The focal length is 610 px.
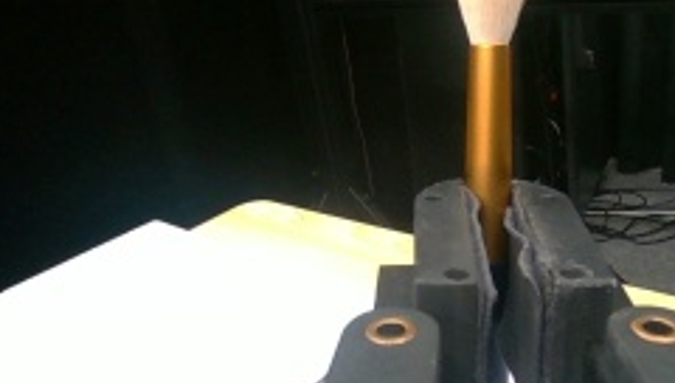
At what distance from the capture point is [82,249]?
4.091 ft

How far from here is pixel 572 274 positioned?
7.3 centimetres

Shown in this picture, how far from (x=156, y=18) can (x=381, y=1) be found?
0.444m

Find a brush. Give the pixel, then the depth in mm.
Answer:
(487,68), 97 mm

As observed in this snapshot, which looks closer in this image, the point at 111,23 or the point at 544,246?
the point at 544,246

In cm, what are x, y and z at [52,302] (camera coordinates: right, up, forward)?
(-19.1, -7.6, 45.1)

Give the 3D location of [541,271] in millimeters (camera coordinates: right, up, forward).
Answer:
(26, -10, 75)

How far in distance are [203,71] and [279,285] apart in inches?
40.12

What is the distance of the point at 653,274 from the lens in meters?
1.485

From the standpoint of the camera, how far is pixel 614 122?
6.335 ft

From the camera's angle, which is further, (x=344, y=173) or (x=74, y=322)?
(x=344, y=173)

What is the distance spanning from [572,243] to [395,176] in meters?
1.418

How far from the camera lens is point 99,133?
4.046ft

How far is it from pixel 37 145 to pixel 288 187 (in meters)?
0.569

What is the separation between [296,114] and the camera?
1539mm

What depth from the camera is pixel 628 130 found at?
1.926 meters

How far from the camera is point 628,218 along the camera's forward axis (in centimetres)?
176.3

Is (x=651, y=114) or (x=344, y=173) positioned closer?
(x=344, y=173)
